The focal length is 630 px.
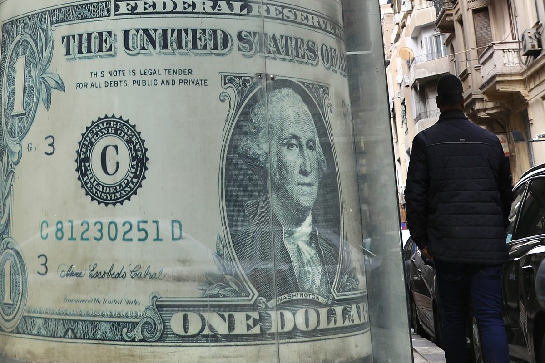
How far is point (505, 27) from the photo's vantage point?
22.7 metres

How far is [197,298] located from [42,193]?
3.46 ft

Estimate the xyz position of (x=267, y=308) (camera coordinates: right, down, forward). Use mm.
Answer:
(-25, 663, 3295)

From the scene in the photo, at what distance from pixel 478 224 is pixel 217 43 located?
1.80 m

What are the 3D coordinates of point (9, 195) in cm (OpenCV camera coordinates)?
(-152, 8, 364)

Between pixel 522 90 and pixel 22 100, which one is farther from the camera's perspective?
pixel 522 90

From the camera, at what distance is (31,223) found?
350cm

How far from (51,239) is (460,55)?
1012 inches

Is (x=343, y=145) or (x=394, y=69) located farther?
(x=394, y=69)

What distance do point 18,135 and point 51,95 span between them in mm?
341

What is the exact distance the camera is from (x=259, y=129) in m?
3.46

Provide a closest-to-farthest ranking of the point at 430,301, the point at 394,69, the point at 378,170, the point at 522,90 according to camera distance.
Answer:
the point at 378,170 → the point at 430,301 → the point at 522,90 → the point at 394,69

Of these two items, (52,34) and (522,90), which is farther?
(522,90)

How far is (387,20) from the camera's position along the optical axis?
47875mm

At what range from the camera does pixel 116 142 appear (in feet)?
10.9

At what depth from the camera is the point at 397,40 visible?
43906 millimetres

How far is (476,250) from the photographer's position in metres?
3.57

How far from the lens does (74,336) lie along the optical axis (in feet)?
10.7

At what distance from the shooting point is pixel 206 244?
327 centimetres

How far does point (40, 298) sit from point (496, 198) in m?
2.64

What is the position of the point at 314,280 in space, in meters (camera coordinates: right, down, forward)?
(0.23, 0.54, 3.45)

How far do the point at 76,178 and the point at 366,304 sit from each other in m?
1.83

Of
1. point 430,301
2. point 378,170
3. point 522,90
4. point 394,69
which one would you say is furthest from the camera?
point 394,69
